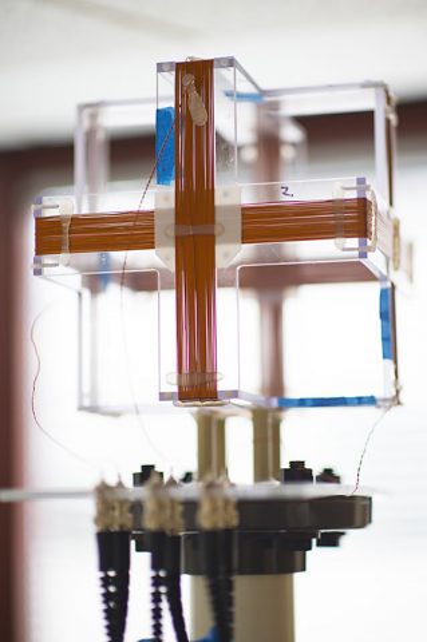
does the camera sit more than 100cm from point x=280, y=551 No.
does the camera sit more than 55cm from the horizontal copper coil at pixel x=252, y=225 Yes.
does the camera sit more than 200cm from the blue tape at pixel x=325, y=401 No.
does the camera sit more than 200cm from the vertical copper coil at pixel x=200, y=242 No.
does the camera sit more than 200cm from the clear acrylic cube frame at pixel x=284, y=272 No.
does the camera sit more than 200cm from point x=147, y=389 No.
